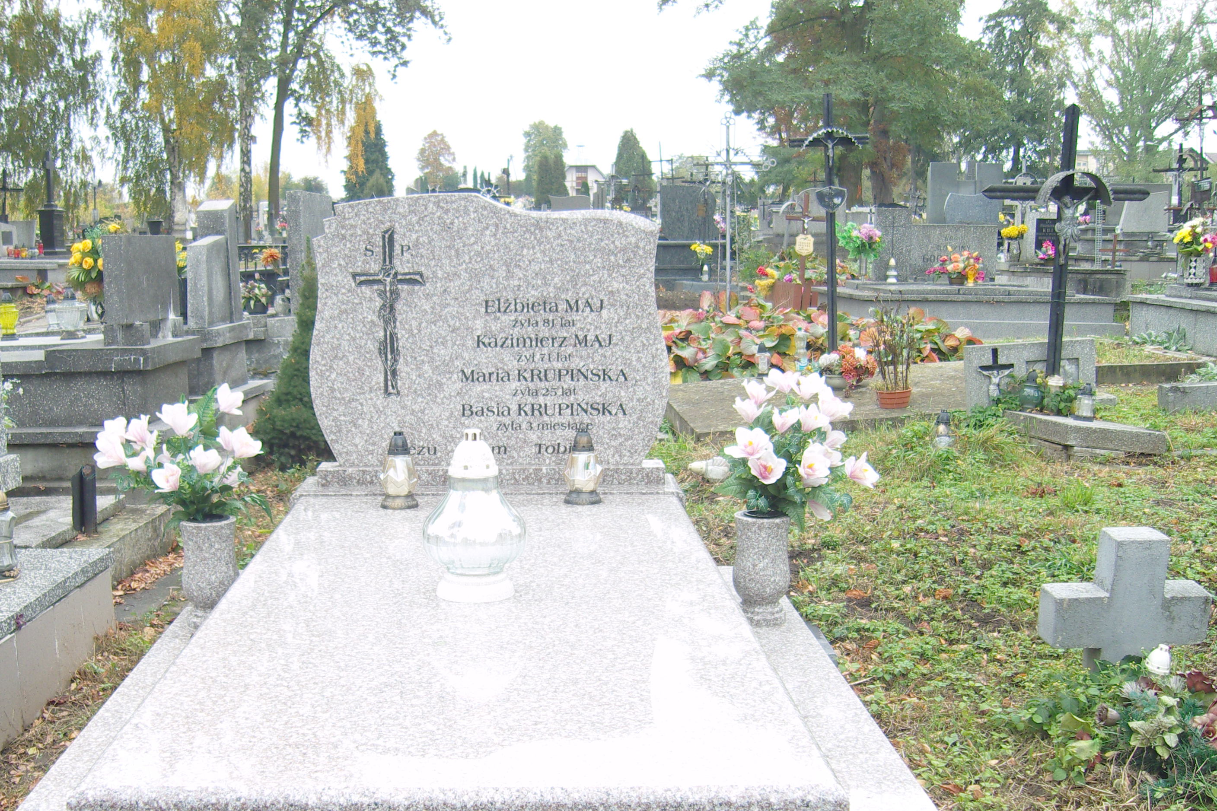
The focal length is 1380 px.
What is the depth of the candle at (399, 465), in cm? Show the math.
Edge pixels: (399, 430), (399, 509)
Real size ≈ 21.9 cm
Size in the image = 509 - 430 = 79 px
Depth = focal length · real size / size in the image = 1380 · 21.9 / 79 = 382.6 cm
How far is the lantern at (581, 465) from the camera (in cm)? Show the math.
Edge pixels: (584, 425), (583, 504)
Real size ≈ 21.6 cm
Size in the image = √((584 - 583)² + (504 - 425)²) = 79 px
Depth = focal length · real size / size in the image = 1380 · 21.6 / 79 = 377.3 cm
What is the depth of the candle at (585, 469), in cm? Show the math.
Edge pixels: (583, 426), (583, 504)
Real size ≈ 21.4 cm
Size in the image = 504 - 426 = 78 px
Depth = focal length · real size / size in the image = 1380 · 21.4 / 78 = 378.6 cm
